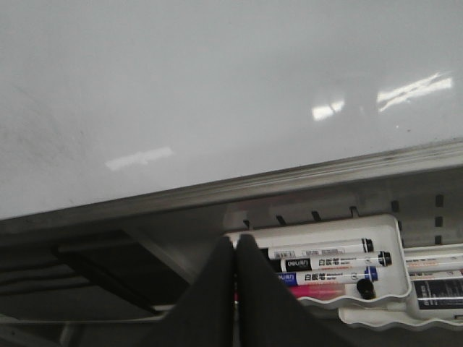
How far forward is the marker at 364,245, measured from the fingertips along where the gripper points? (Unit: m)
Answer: Around 0.225 m to go.
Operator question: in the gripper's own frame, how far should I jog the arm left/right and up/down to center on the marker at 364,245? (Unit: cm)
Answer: Move the gripper 14.1 cm right and 14.2 cm down.
